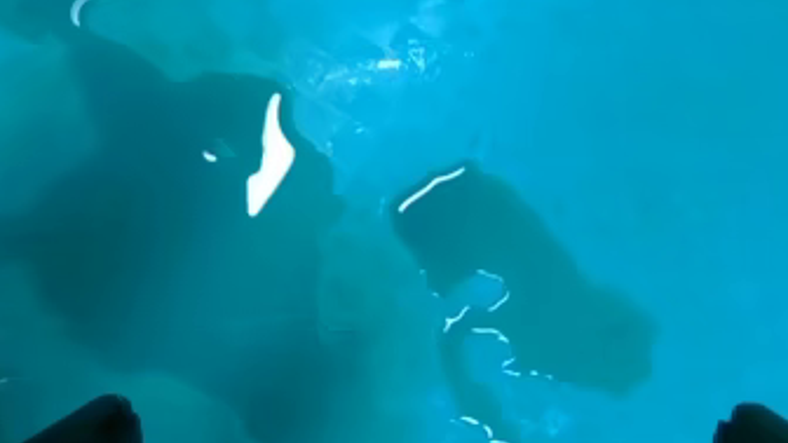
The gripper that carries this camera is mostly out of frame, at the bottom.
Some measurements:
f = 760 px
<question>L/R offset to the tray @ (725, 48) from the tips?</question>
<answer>0.107 m right</answer>
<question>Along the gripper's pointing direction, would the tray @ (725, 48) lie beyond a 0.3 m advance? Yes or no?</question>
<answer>no</answer>
